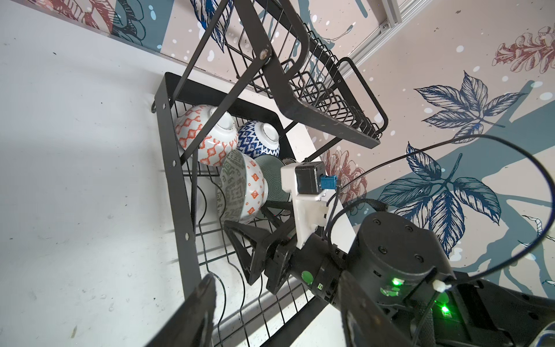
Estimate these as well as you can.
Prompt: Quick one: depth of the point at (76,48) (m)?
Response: 0.305 metres

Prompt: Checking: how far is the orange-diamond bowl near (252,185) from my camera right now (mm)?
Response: 286 millimetres

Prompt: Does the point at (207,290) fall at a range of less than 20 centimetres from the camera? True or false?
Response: True

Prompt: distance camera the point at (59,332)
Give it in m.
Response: 0.178 metres

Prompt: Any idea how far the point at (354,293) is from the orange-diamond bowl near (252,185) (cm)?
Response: 21.9 centimetres

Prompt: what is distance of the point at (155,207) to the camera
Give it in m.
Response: 0.281 metres

